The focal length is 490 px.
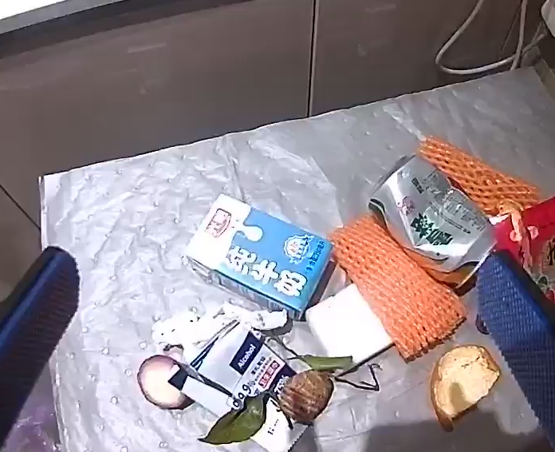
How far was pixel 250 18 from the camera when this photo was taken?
1.534 feet

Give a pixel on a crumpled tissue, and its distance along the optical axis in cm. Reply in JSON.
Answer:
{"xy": [190, 323], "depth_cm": 39.4}

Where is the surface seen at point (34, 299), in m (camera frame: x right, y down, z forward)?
(-0.050, 0.017, 0.093)

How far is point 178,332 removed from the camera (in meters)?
0.394

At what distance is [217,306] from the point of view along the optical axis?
0.421 metres

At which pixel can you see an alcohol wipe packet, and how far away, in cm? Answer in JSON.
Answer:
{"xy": [238, 371], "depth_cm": 37.4}

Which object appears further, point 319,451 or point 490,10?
point 490,10

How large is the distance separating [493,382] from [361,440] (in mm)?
115

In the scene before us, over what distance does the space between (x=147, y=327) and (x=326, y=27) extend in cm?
36.0

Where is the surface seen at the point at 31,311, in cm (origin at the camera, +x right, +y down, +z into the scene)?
(-5.0, 1.9, 9.1)

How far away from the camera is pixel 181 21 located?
44.6cm

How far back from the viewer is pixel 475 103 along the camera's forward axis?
1.665ft

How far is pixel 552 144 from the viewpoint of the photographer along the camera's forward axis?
0.483 meters

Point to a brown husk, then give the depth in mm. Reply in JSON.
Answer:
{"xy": [308, 395], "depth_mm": 362}

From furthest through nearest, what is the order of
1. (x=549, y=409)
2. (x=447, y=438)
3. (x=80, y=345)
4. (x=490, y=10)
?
(x=490, y=10) > (x=80, y=345) > (x=447, y=438) > (x=549, y=409)

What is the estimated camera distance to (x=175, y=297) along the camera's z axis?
1.392 ft

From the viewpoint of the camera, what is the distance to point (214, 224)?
0.408 metres

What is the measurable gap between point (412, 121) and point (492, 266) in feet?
1.369

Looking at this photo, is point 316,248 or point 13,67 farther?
point 13,67

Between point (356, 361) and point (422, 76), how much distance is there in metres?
0.416

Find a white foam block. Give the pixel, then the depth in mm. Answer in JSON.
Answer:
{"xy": [349, 319], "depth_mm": 392}
